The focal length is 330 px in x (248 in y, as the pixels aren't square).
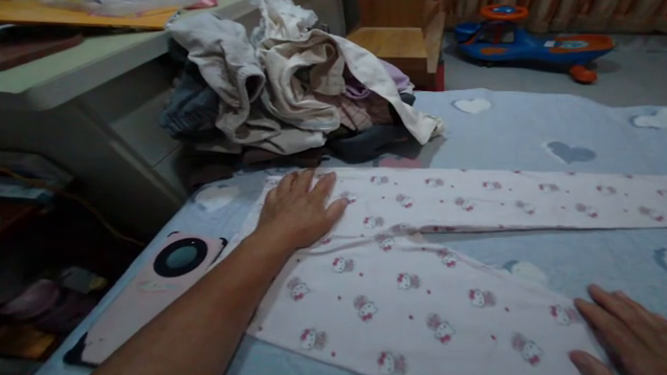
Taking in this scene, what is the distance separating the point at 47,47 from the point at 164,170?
10.52 inches

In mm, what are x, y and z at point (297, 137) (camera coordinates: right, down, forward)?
(-53, -101, 491)

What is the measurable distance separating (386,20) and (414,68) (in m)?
0.275

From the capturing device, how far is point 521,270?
1.256ft

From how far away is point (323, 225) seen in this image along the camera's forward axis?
1.462ft

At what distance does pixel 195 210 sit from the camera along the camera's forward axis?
0.522 meters

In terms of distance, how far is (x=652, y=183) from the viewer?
1.406 feet

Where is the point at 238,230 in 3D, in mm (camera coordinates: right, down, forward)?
(-122, 70, 480)

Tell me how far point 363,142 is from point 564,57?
1.641 m

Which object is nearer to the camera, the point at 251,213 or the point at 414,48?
the point at 251,213

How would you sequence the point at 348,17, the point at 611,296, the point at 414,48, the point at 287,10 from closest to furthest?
the point at 611,296 < the point at 287,10 < the point at 414,48 < the point at 348,17

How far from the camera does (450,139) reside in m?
0.548

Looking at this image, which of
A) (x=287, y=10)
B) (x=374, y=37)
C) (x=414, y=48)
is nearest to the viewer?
(x=287, y=10)

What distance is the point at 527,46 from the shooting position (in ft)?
4.874

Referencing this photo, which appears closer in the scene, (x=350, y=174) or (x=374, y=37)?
(x=350, y=174)

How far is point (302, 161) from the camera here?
0.538 meters

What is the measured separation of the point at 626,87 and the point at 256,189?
2.272 m

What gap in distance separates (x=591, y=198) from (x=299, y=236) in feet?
1.303

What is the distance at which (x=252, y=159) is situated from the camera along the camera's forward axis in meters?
0.530

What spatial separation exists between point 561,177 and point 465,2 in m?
1.771

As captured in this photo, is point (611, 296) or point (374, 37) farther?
point (374, 37)

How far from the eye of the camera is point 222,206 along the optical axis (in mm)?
519

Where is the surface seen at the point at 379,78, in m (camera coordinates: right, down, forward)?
(0.066, -0.211, 0.443)
